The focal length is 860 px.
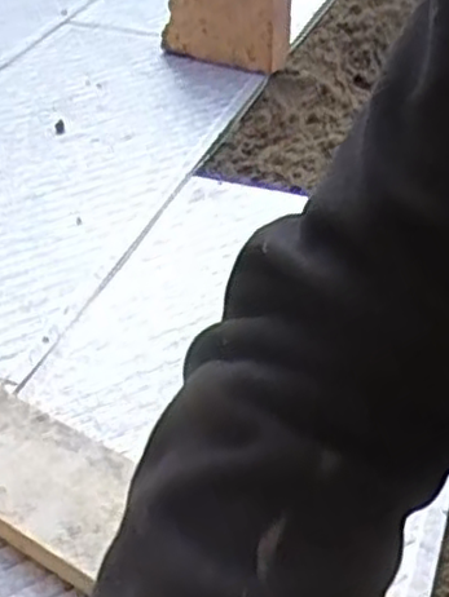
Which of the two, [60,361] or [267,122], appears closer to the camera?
[60,361]

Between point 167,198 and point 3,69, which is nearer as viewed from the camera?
point 167,198

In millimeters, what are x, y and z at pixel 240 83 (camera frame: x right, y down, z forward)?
(19, -251, 1000)

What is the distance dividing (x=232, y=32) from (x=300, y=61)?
112 mm

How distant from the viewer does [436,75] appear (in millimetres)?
262

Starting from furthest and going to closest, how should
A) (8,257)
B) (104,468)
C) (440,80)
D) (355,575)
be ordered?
(8,257)
(104,468)
(355,575)
(440,80)

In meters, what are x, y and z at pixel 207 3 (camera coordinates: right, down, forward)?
(-0.019, -0.341, 0.989)

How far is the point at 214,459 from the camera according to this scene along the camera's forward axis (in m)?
0.287

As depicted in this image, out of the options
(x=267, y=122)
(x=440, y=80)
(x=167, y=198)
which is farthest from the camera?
(x=267, y=122)

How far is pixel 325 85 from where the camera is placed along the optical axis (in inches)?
40.79

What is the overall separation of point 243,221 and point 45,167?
213 mm

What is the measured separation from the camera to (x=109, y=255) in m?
0.738

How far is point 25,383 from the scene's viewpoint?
61.8 centimetres

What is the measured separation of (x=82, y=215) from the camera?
0.779 m

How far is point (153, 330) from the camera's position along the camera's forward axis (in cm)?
66.1

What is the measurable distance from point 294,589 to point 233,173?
2.047 feet

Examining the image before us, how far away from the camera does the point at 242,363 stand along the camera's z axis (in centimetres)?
30.0

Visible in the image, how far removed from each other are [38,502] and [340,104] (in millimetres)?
665

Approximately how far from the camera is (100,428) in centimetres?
58.5

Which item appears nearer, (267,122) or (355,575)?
(355,575)

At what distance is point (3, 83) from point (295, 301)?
80.2cm

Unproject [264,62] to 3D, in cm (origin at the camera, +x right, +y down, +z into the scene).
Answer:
(4.7, -27.6, 100.1)

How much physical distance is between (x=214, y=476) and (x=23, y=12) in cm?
102.9
